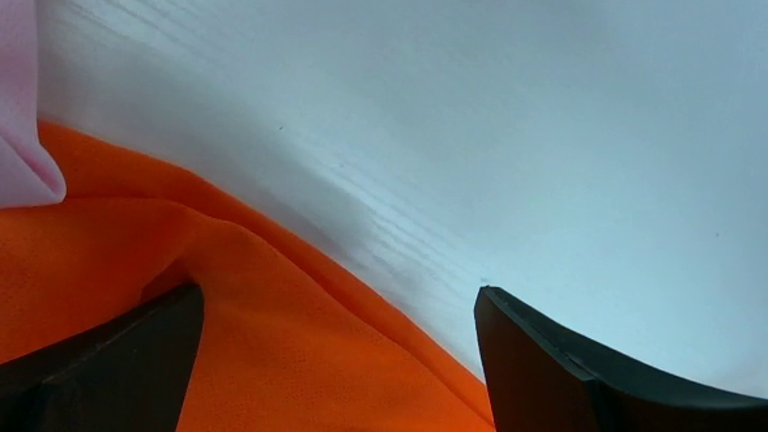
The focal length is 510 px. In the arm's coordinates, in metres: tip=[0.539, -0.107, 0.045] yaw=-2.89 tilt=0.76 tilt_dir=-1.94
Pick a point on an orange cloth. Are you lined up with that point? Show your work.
Orange cloth: pixel (332, 426)
Spot straight below the gripper: (319, 283)
Gap right in the image ≈ 0.004 m
Gap up in the image ≈ -0.055 m
Image right, in the arm's axes = (cos(yaw), sin(yaw)) = (cos(-2.89), sin(-2.89)) = (-0.969, -0.249)
Image up, in the arm's axes = (-sin(yaw), cos(yaw)) = (0.249, -0.969)
Move = gap right · image right + gap up · image up = 0.004 · (-0.969, -0.249) + (-0.055) · (0.249, -0.969) = (-0.018, 0.052) m
Goal = tip + move = (0.539, -0.107) + (-0.018, 0.052) = (0.521, -0.055) m
Length of the move = √((-0.018)² + 0.052²) = 0.055 m
Lined up (within 0.02 m)? 0.055 ≥ 0.02, so no
